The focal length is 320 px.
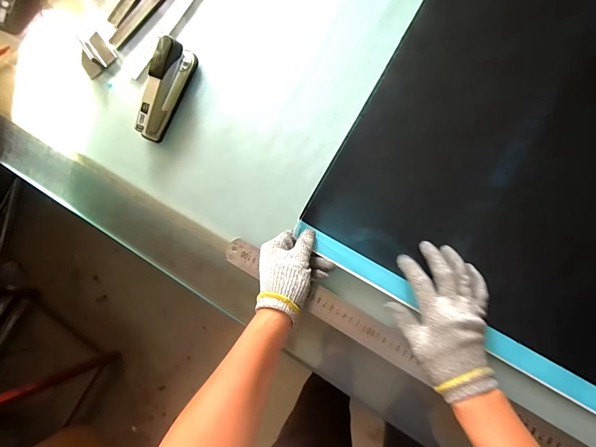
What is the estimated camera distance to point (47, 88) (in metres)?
0.579

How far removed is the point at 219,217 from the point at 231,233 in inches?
1.21

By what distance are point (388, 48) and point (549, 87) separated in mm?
235

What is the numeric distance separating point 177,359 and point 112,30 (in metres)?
1.100

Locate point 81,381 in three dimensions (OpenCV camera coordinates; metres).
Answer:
(-0.871, 0.637, 1.304)

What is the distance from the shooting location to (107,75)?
0.542 meters

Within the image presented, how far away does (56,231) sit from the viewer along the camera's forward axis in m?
1.338

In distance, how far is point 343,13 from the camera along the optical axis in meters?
0.514

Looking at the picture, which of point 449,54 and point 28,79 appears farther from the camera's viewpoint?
point 28,79

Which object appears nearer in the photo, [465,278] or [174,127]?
[465,278]

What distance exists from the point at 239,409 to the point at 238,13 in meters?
0.572

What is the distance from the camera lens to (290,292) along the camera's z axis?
371mm

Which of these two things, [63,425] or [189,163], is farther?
[63,425]

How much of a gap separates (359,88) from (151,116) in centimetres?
31.5

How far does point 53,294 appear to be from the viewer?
51.58 inches

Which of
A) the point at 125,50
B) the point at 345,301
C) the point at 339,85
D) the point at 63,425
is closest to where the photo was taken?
the point at 345,301

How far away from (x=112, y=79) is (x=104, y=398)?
4.298ft

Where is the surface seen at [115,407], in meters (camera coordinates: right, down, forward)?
(-0.720, 0.723, 1.276)

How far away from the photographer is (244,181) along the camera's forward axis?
1.593 feet

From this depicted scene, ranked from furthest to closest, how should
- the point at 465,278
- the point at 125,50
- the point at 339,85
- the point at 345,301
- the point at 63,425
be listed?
the point at 63,425 → the point at 125,50 → the point at 339,85 → the point at 345,301 → the point at 465,278

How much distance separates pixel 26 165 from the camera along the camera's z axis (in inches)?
21.25

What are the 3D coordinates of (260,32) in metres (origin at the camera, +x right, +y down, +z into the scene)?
(-0.062, -0.311, 0.529)

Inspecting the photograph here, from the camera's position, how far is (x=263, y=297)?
1.224 feet
